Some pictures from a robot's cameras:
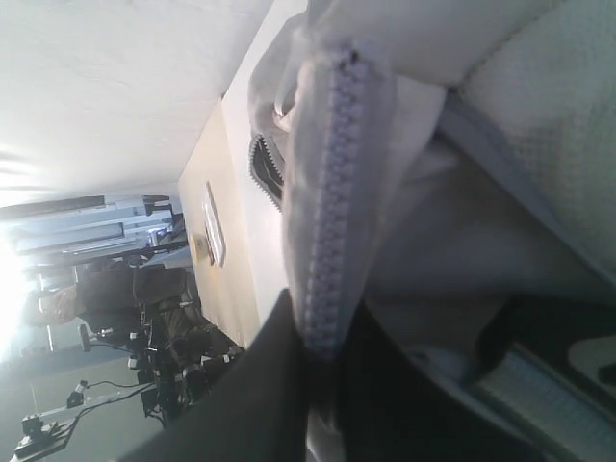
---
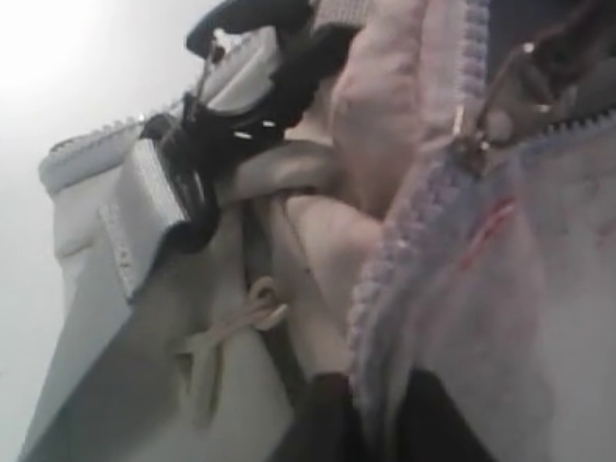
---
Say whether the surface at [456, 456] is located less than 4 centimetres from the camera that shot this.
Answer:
nope
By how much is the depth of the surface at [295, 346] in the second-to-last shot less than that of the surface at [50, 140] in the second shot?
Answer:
24.9 centimetres
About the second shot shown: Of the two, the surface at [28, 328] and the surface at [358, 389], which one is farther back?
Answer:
the surface at [28, 328]
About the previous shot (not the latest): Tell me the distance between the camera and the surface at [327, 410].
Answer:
9.9 centimetres
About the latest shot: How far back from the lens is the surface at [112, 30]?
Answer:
38.1 centimetres
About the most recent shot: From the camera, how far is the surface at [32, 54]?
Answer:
37.1 centimetres
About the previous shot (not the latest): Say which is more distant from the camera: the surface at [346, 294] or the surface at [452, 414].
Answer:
the surface at [346, 294]
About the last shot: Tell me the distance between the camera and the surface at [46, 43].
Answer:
37.5 centimetres
